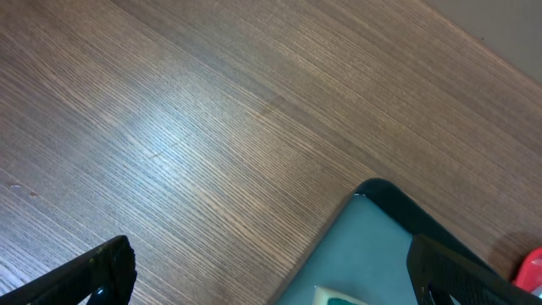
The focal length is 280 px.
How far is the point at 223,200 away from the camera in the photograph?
0.251m

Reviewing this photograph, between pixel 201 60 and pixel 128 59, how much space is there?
0.071 meters

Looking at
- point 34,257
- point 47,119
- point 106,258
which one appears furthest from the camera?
point 47,119

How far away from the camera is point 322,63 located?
1.021ft

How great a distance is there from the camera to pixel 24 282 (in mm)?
210

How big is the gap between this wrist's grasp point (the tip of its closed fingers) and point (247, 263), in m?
0.158

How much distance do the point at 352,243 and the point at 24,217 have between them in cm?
28.0

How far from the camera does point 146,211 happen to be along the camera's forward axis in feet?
0.780

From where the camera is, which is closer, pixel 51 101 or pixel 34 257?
pixel 34 257

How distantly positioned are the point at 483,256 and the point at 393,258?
0.103 meters

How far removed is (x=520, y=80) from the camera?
1.164 feet

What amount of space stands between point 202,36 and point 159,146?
0.426 ft

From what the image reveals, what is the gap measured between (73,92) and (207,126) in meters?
0.128

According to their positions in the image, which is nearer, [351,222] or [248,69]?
[351,222]

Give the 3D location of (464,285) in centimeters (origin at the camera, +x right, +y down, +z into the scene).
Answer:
(4.9, 3.3, 6.8)

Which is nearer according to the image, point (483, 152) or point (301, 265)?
point (301, 265)

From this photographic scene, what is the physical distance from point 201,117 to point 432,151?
251 millimetres

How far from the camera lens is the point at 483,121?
32.7 cm

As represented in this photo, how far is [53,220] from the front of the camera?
224 mm

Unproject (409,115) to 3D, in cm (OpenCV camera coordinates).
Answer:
(15.7, -4.3, 31.1)

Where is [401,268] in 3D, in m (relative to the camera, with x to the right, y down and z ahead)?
(0.123, 0.108, 0.257)

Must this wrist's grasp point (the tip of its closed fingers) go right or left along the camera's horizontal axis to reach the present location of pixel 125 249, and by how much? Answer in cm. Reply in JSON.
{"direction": "left", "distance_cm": 4.8}

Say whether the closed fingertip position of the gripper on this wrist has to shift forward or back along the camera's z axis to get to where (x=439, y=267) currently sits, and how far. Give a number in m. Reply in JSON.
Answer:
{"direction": "back", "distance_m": 0.017}

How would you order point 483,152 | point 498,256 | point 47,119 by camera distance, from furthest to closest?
point 483,152 > point 498,256 > point 47,119

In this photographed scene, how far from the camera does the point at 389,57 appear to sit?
12.99 inches

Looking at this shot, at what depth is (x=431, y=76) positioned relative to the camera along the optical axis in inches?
13.09

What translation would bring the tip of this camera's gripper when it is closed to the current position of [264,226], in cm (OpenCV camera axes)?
(-0.5, 3.3, 15.5)
